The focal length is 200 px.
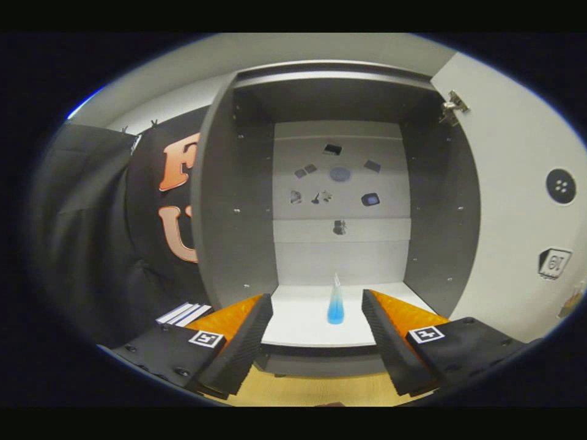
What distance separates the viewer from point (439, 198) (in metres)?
0.303

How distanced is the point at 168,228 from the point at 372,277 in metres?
0.878

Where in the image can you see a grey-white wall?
(188, 91)

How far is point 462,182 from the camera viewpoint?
0.223 m

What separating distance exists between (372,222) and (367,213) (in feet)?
0.090

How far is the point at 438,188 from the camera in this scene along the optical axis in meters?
0.302

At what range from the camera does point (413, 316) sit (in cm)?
9.2

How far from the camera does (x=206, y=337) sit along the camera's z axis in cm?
7.6

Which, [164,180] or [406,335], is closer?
[406,335]

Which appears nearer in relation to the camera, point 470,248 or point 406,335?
point 406,335

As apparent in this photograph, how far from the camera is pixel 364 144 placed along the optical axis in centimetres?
46.5

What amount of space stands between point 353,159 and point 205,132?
0.368 metres

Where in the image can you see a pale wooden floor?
(310, 391)

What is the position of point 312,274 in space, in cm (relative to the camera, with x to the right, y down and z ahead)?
(4.7, 15.8, 49.1)

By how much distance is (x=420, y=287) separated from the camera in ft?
1.138

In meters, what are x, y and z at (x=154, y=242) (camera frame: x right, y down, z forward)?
(-0.718, 0.119, 0.842)

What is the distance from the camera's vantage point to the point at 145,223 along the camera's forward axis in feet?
2.805

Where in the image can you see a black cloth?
(96, 232)

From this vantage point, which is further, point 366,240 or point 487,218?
point 366,240

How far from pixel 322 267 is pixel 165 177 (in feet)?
2.860
